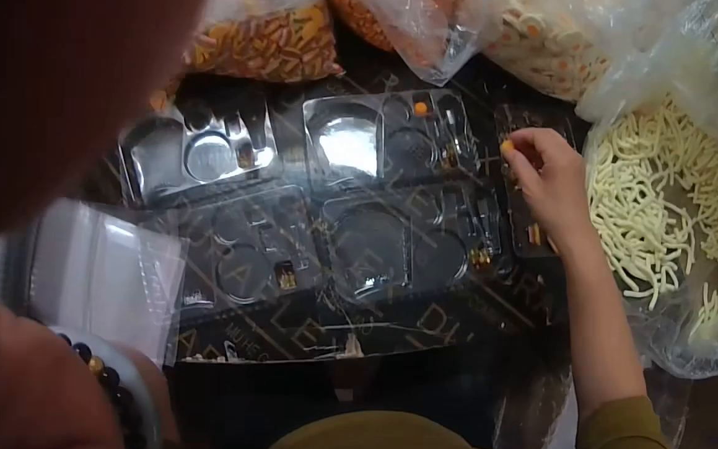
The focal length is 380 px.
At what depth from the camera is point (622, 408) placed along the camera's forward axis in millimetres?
272

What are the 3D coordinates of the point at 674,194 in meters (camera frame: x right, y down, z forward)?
(0.496, -0.037, 0.447)

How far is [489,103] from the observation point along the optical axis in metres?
0.467

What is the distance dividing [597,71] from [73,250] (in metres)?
0.729

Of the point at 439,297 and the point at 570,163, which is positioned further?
the point at 439,297

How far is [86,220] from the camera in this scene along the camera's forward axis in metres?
0.385

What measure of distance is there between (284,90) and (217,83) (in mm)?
88

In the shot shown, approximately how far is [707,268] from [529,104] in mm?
420

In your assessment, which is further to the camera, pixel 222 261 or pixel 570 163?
pixel 222 261

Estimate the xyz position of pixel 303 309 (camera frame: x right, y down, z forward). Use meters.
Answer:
(-0.060, 0.091, 0.397)

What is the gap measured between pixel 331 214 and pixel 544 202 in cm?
22.4

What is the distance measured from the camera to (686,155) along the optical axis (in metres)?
0.430

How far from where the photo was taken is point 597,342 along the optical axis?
0.305 meters

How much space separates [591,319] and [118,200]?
53.0 centimetres

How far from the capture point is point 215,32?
33.3 centimetres

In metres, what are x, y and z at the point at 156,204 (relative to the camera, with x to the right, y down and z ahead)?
(-0.237, -0.019, 0.399)

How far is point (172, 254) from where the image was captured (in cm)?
39.3

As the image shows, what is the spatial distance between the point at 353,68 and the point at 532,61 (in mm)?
236

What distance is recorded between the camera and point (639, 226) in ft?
1.379

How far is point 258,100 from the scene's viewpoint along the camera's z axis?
1.381 ft
